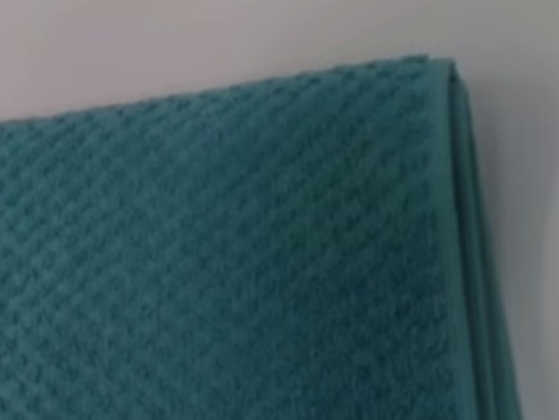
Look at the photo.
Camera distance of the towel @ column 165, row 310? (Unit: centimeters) 24.1 cm
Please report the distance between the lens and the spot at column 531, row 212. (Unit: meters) 0.243 m
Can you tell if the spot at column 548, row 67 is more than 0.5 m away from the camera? no
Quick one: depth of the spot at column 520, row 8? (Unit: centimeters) 25.4 cm
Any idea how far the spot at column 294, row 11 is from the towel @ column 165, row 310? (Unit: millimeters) 101 mm
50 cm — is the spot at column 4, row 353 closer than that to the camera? yes
